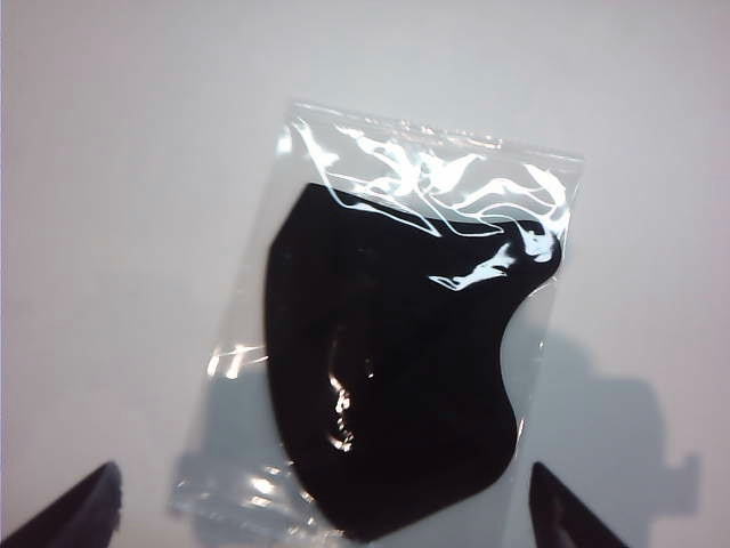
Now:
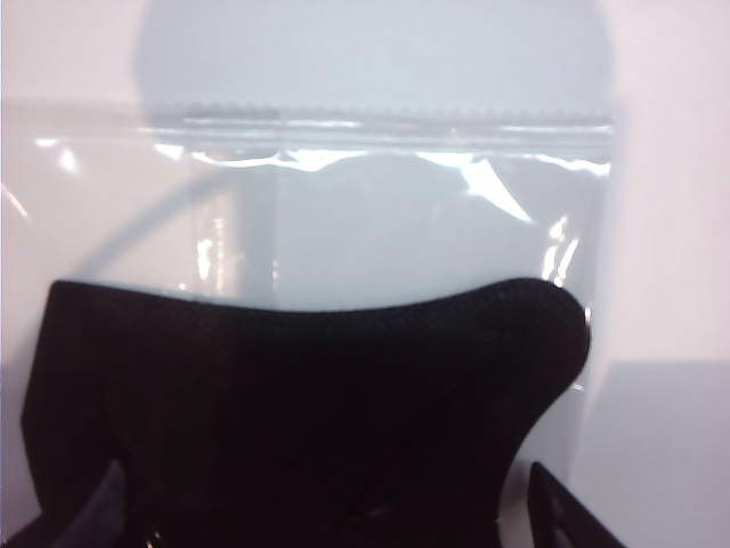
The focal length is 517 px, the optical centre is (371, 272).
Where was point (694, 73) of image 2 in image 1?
[705, 149]
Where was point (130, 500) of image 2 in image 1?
on the gripper
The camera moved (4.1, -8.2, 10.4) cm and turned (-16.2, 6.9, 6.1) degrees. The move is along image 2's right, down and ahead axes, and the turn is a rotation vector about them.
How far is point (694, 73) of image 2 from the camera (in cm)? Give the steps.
Same point in image 1: (705, 149)
Lens distortion: small
With the camera's turn undone = (705, 149) rotated by (16.2, -6.9, -6.1) degrees = (634, -41)
Disparity in y = -41 − 73 = -114 px
Pixels from centre = -41 − 272 = -313 px
Depth = (focal length × move down − pixels from centre × move ahead) / disparity = (517 × (-8.2) − (-313) × 10.4) / (-114) = (-4239.4 − (-3255.2)) / (-114) = -984.2 / (-114) = 8.6 cm
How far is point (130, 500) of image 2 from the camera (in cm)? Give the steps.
Same point in image 1: it moves with the camera, so can't triangulate
Depth ≈ 8.3 cm
